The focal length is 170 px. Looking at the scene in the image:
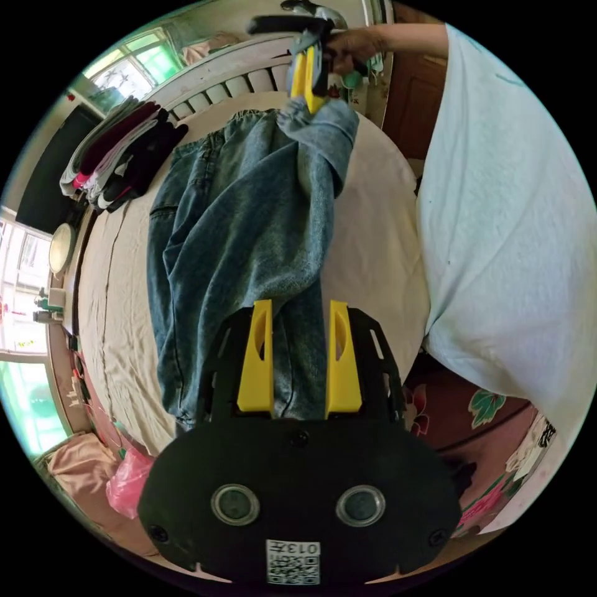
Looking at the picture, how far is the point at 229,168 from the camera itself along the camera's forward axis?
0.872ft

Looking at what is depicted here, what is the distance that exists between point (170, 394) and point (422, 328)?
452mm

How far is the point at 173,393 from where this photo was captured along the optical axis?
0.244m

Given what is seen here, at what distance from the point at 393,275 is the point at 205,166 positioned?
1.365 feet

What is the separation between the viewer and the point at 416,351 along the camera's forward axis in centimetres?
23.1

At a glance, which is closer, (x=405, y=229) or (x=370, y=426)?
(x=370, y=426)

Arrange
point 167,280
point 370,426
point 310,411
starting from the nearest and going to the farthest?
point 370,426 → point 310,411 → point 167,280

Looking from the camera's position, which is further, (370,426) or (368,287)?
(368,287)

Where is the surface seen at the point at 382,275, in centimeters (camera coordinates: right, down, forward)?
(12.5, -4.3, 25.0)

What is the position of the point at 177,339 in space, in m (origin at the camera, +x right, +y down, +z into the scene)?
(-0.203, 0.060, 0.241)

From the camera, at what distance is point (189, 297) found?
24.2 cm

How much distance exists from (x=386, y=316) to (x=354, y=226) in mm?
153

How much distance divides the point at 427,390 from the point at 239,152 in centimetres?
64.9

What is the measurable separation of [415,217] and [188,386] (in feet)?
1.604

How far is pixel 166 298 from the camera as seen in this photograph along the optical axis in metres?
0.271

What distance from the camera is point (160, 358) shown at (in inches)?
9.50

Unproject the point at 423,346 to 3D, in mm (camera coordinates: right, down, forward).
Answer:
(205, 72, 245)

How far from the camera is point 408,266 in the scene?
245 millimetres

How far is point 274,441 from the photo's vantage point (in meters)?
0.045

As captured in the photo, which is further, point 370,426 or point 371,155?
point 371,155

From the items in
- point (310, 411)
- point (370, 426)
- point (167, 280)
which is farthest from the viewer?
point (167, 280)

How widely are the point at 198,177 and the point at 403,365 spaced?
502 mm

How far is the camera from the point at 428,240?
0.706 ft
